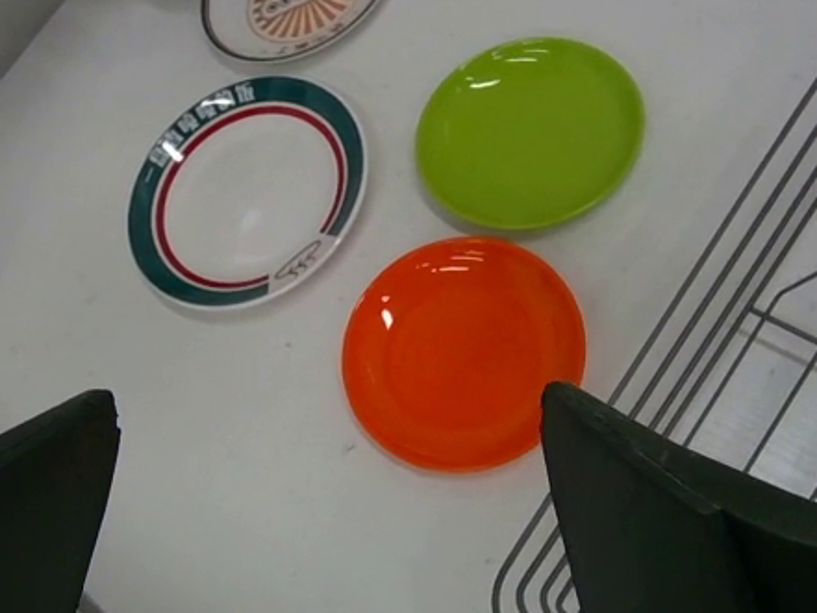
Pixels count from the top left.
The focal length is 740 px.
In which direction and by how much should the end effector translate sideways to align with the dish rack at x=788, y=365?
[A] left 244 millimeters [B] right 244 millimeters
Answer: B
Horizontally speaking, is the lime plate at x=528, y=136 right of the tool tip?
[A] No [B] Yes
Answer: B
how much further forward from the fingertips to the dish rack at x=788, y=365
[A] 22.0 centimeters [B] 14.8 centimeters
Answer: B
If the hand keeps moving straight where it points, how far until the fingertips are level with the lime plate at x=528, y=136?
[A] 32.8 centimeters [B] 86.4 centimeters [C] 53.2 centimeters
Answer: A
